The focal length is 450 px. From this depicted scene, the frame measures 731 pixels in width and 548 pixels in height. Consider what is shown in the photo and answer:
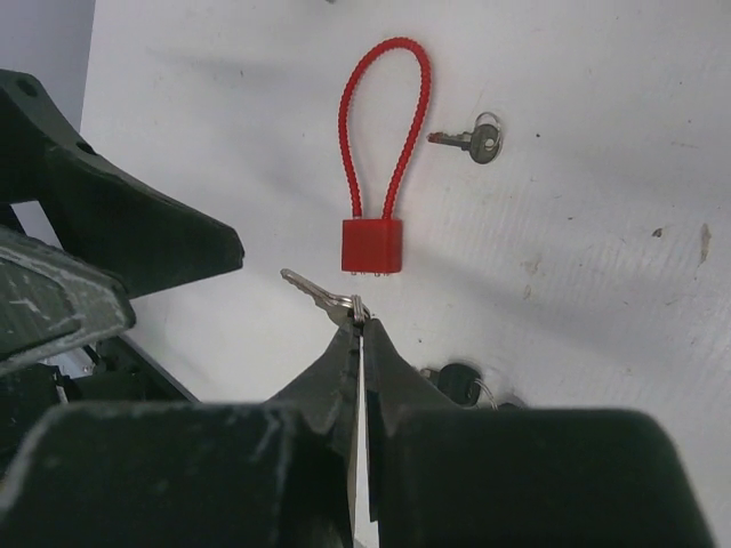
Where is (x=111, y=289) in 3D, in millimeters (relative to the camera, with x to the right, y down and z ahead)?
(-61, 3, 106)

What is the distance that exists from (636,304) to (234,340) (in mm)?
278

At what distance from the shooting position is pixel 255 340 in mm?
337

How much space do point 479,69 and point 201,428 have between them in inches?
9.43

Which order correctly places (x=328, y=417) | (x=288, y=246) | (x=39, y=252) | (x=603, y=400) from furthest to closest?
(x=288, y=246) > (x=603, y=400) > (x=39, y=252) > (x=328, y=417)

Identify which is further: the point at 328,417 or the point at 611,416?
the point at 328,417

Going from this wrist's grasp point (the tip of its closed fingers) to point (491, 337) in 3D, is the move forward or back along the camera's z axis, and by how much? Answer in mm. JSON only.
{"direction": "forward", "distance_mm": 78}

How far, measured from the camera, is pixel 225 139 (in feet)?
1.16

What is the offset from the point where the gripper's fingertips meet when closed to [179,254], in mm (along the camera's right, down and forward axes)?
(-71, -27, 21)

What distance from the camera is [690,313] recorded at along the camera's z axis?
17.8cm

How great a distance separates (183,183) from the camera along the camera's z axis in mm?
391

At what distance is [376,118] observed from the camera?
0.879 feet

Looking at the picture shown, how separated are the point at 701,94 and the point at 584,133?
0.04 m

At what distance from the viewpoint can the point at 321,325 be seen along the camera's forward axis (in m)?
0.30

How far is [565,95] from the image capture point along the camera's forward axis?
20.4cm

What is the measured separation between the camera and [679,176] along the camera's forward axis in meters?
0.18

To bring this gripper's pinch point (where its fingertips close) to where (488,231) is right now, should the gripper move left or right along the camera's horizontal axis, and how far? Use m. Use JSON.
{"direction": "right", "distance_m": 0.064}

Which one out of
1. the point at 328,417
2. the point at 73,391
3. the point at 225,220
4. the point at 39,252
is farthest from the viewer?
the point at 73,391

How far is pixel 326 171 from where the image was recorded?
0.29 m

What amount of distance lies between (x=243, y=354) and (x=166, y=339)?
0.11m

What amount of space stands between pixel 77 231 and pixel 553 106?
214 millimetres

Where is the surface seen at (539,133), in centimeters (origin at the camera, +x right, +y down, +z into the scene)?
(8.3, -6.9, 21.1)

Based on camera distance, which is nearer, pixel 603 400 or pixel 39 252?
pixel 39 252

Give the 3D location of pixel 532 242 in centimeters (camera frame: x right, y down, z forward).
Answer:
(8.0, -1.7, 21.5)

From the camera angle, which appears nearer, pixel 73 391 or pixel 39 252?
pixel 39 252

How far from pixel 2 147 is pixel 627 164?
253 millimetres

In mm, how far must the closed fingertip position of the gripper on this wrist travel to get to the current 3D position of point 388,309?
116
